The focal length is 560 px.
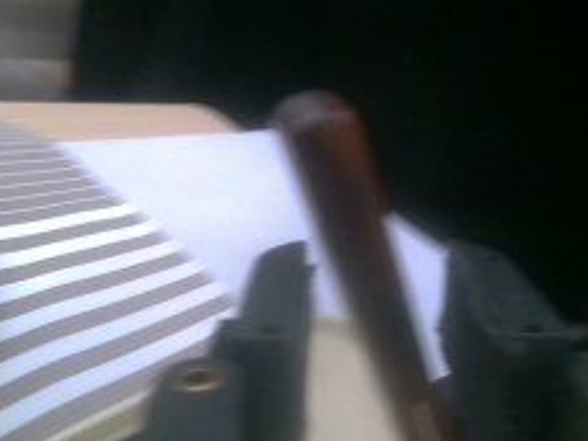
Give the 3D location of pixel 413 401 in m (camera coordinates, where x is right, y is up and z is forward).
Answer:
(0.024, -0.035, 0.106)

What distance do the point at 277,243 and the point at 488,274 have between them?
332mm

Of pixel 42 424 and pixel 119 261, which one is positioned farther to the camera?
pixel 119 261

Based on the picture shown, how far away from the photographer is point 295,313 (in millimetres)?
79

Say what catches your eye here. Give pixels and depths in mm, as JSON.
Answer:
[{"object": "handle", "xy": [362, 282], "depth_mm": 102}]

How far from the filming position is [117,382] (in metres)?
0.258

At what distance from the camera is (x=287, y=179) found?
0.536 m

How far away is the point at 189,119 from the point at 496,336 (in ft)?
1.842

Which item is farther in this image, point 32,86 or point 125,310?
point 32,86

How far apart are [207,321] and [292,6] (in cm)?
101.6

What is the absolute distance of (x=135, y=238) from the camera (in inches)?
14.14

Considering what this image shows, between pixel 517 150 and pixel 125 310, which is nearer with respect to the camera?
pixel 125 310

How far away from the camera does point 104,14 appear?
148.8 cm

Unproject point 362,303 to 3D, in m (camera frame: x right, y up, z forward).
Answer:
(0.013, -0.015, 0.103)

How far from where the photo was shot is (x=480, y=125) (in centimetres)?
100.2

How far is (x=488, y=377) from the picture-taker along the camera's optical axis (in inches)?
3.12

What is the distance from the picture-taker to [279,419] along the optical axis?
0.075 m

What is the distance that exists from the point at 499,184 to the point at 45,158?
2.663 feet
